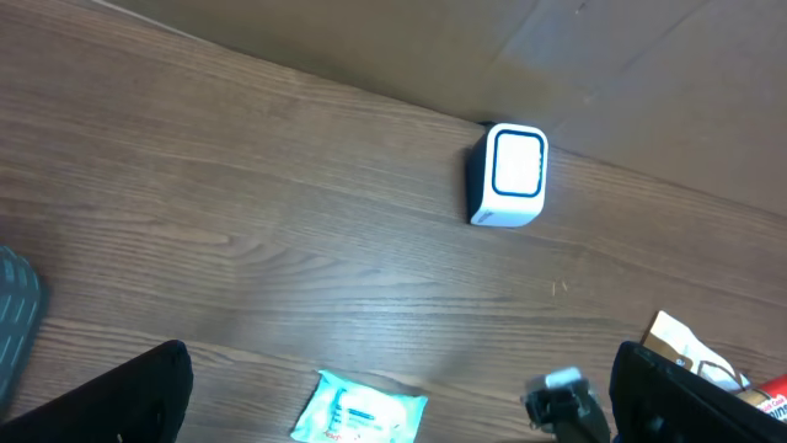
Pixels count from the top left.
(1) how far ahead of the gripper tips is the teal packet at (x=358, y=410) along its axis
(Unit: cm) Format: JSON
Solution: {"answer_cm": 24.3}
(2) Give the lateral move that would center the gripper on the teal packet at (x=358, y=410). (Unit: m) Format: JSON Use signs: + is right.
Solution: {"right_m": -0.043}
